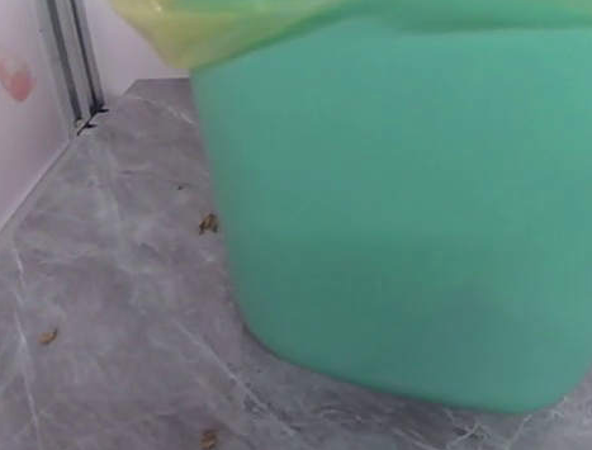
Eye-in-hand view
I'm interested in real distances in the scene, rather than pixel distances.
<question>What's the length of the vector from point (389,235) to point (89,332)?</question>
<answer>173 millimetres</answer>
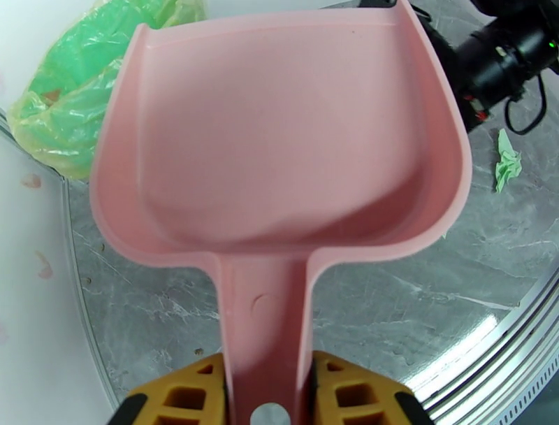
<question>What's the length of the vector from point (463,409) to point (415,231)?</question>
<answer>377 millimetres</answer>
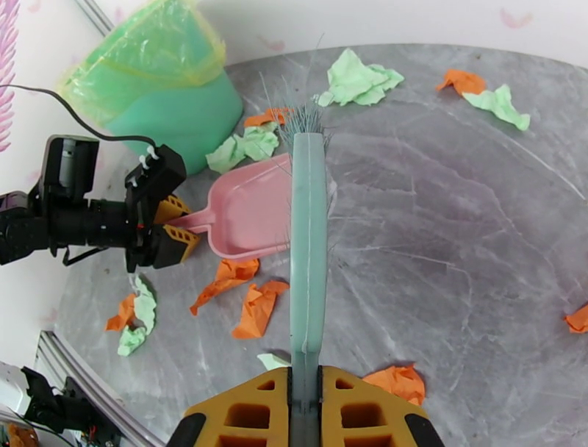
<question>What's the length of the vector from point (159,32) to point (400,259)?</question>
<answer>397 millimetres</answer>
